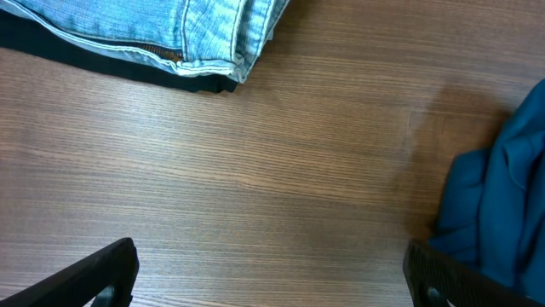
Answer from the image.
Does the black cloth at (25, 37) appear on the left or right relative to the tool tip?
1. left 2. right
1
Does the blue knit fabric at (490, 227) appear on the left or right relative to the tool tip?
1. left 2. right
2
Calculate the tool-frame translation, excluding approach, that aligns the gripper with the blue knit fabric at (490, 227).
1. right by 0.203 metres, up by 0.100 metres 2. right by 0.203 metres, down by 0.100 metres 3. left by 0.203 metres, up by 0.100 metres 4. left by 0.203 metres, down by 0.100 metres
2
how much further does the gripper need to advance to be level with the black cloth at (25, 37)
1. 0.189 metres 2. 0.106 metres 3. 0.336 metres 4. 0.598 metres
1
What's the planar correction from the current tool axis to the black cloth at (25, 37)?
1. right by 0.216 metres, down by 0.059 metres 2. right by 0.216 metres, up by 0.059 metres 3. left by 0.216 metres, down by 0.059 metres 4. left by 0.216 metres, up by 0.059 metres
4
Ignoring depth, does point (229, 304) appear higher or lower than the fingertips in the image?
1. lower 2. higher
1
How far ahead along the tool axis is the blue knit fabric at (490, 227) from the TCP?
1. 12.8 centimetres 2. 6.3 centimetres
1
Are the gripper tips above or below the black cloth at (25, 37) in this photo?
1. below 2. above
1
